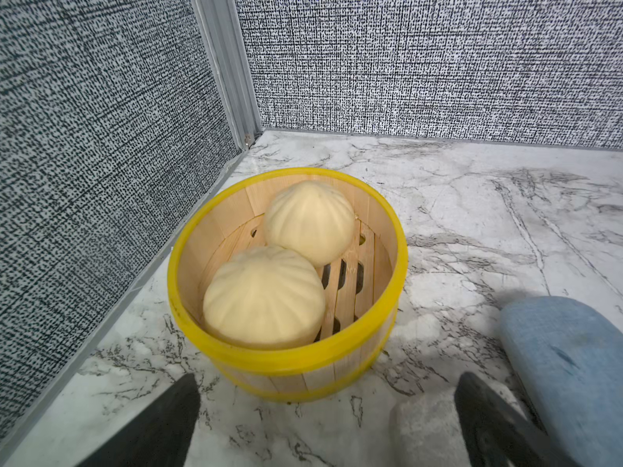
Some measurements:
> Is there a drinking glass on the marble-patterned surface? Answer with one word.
No
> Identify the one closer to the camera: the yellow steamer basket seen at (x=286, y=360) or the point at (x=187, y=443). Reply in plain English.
The point at (x=187, y=443) is closer to the camera.
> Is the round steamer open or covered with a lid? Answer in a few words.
Open, with no lid on
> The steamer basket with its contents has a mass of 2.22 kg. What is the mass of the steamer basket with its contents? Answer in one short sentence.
The steamer basket with its contents has a mass of 2.22 kg.
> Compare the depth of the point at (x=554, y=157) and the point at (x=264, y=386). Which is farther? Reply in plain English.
I'd go with the point at (x=554, y=157).
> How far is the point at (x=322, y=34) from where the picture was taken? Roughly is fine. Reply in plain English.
37 cm or so.
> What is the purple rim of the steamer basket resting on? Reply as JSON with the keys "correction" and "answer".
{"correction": "The rim of the steamer basket is yellow, not purple.", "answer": "The basket is resting on a white surface with a grey marble pattern."}
